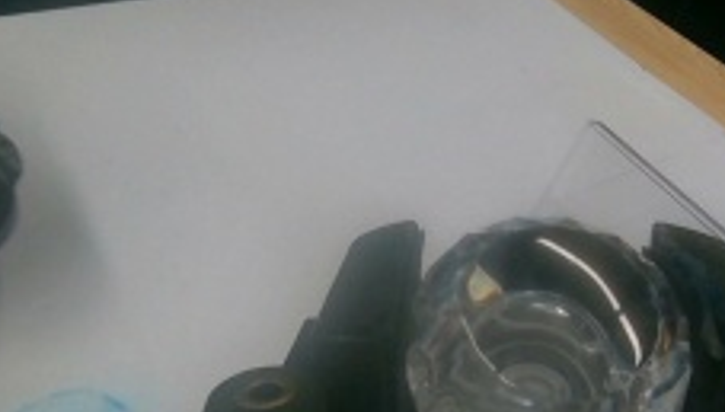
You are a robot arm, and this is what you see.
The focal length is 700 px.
Which is the far one, the spot at [378, 317] or the spot at [320, 164]?
The spot at [320, 164]

Which is the far one, the spot at [180, 174] or the spot at [423, 100]?
The spot at [423, 100]

Which is the far one, the spot at [707, 122] or the spot at [605, 320]?
The spot at [707, 122]

